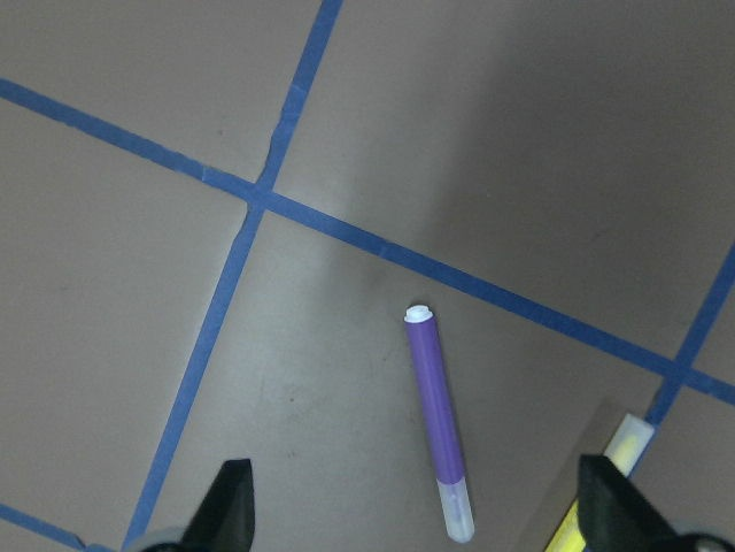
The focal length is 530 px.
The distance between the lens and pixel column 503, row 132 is 0.269 metres.
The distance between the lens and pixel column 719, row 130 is 0.263 metres.
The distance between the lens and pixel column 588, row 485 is 0.138 metres.
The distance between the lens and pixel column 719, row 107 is 0.261 metres.
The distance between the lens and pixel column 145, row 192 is 0.284 metres.
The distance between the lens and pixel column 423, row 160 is 0.274 metres.
